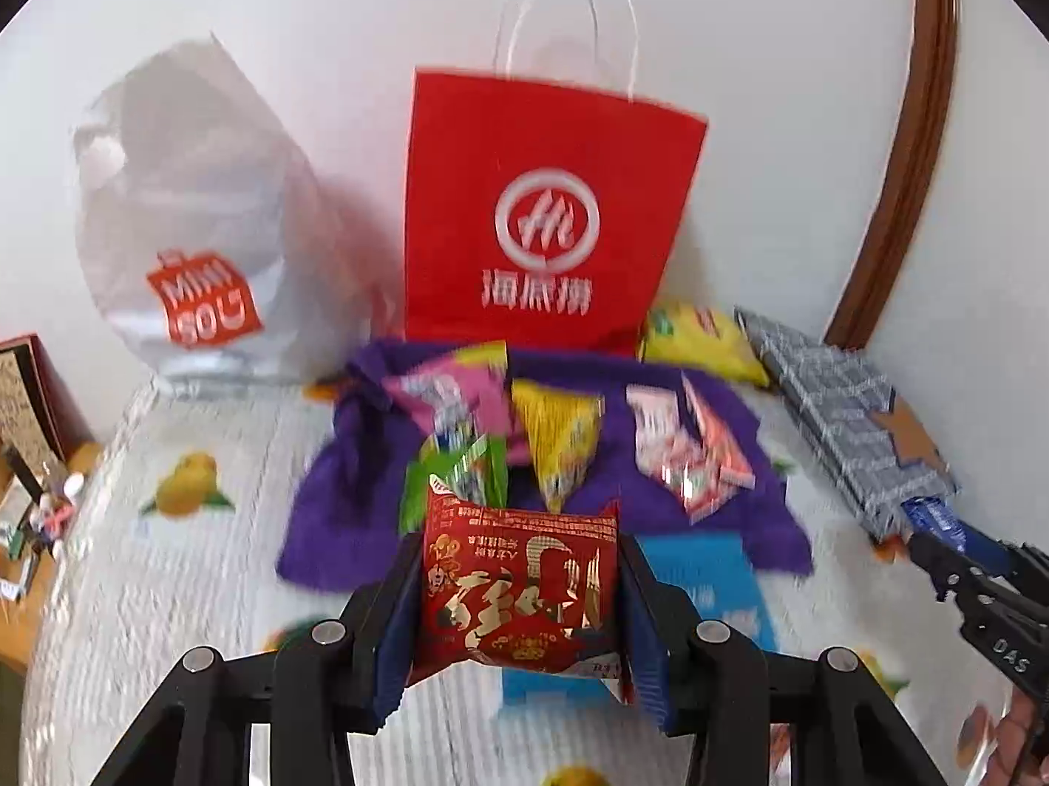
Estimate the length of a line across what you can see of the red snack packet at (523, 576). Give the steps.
Actual span ≈ 4.3 cm
Endpoints: (425, 579), (616, 574)
Span in the image = √((616 - 425)² + (579 - 574)²) = 191 px
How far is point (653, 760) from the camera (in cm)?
19.5
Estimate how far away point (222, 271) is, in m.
0.27
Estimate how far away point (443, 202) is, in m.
0.31
